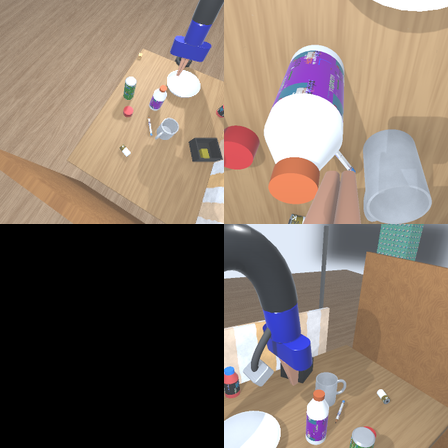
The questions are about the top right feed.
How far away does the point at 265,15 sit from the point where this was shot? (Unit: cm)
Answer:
26.2 cm
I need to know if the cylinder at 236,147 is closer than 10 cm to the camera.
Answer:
No
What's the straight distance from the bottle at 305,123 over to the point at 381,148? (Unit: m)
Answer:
0.158 m
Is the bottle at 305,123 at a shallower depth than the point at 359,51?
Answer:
Yes
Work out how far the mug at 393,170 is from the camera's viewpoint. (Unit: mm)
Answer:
280 mm
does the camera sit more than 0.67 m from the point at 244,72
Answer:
No
